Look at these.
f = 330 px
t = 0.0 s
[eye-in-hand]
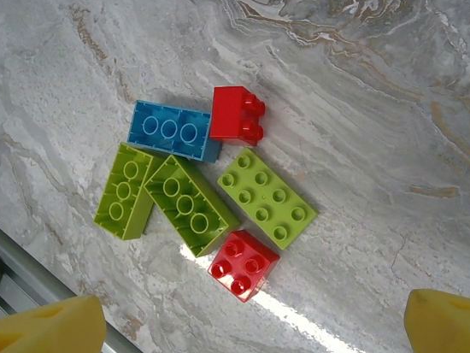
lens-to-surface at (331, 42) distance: 209 mm
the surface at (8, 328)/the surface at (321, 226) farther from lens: the surface at (321, 226)
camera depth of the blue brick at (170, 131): 234 mm
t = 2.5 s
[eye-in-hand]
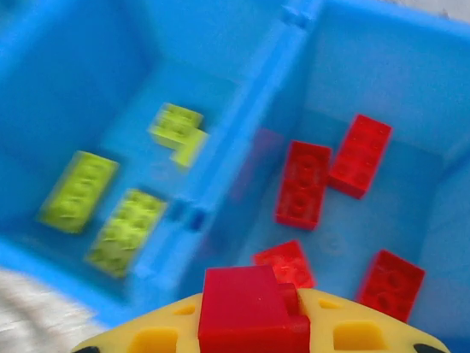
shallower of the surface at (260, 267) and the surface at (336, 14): the surface at (260, 267)
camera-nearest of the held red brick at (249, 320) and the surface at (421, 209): the held red brick at (249, 320)
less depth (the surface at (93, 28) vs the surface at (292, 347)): the surface at (292, 347)
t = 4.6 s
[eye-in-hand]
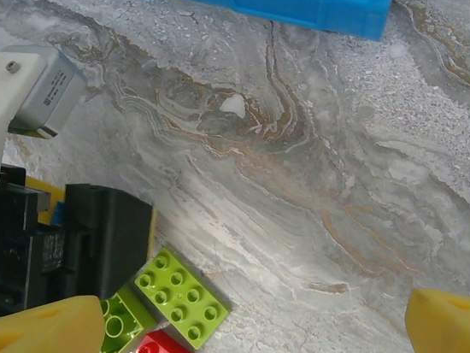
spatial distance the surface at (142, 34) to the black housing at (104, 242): 207 mm
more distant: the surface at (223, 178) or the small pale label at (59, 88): the surface at (223, 178)
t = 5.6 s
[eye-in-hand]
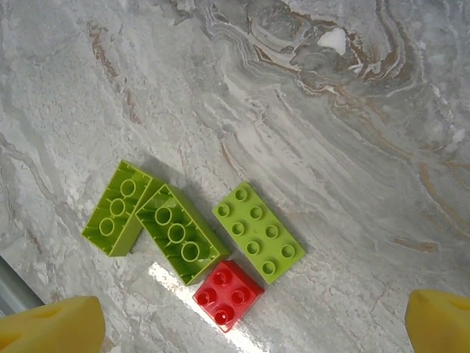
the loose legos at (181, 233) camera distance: 233 mm
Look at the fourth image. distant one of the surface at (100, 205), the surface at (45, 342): the surface at (100, 205)
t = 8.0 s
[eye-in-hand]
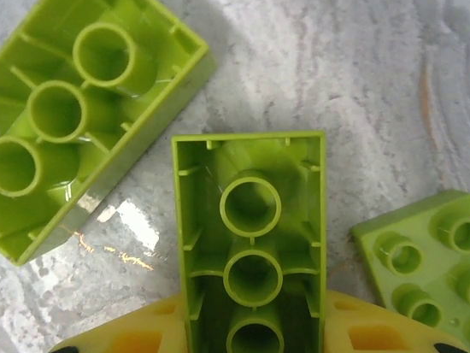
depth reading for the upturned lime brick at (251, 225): 80 mm
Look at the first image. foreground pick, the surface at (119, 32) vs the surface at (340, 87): the surface at (340, 87)
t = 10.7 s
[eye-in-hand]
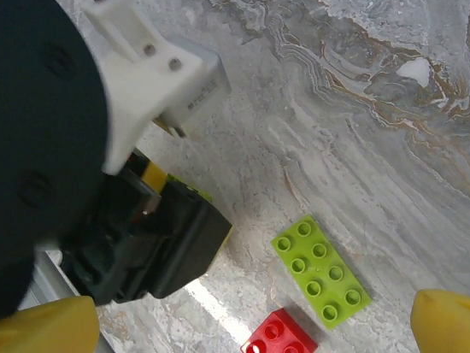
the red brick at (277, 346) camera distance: 191 mm
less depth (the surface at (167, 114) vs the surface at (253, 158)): the surface at (167, 114)
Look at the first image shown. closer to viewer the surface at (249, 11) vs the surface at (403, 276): the surface at (403, 276)
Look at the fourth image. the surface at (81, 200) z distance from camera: 283 mm
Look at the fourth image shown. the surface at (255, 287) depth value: 211 mm
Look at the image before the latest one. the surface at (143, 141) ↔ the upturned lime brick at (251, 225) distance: 33 mm
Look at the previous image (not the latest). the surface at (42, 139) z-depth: 78 mm
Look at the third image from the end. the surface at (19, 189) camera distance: 309 mm
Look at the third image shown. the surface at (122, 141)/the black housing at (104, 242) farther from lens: the surface at (122, 141)
